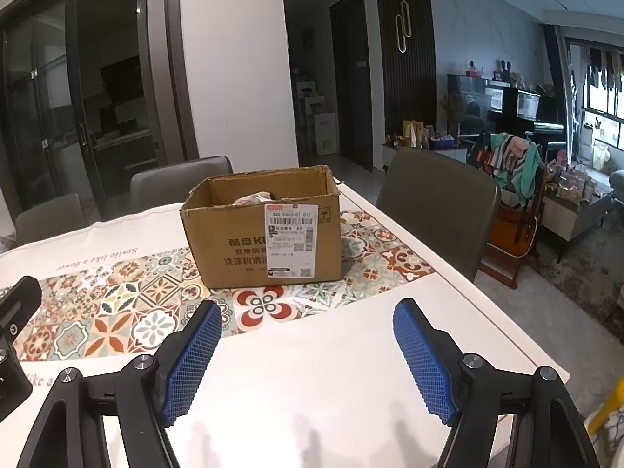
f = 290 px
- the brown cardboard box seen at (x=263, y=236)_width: 9.2 inches.
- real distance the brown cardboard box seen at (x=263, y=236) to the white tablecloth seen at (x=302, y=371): 7.8 inches.
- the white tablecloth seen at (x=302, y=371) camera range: 12.5 inches.
